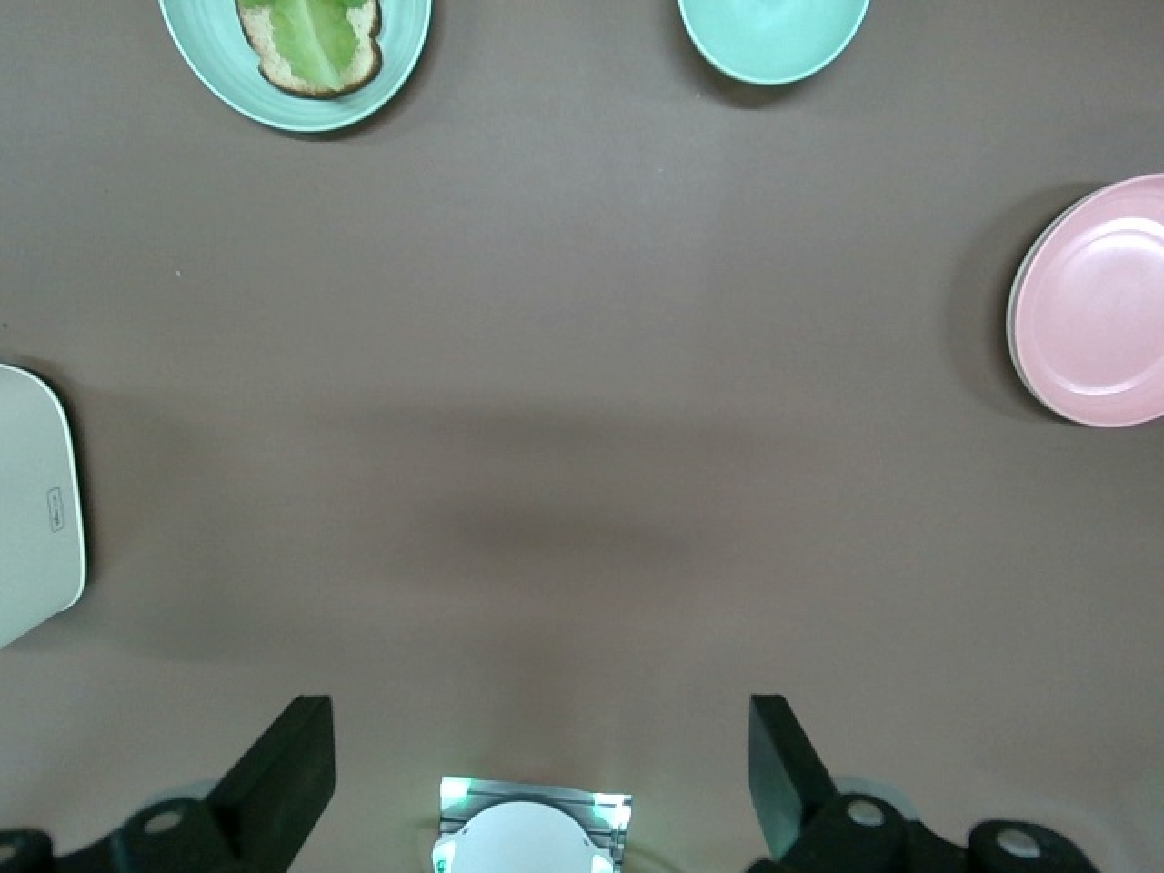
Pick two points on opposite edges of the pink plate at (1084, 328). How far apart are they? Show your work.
True size ≈ 18.1 cm
Edges: (1085, 199), (1085, 422)
Size in the image = 422 - 199 = 223 px
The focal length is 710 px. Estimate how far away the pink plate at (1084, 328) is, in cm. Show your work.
Depth = focal length · true size / size in the image = 710 · 18.1 / 223 = 57.6 cm
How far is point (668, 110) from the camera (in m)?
0.545
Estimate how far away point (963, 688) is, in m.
0.677
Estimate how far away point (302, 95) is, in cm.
53.4
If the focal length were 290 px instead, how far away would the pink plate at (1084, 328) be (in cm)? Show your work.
Depth = focal length · true size / size in the image = 290 · 18.1 / 223 = 23.5 cm
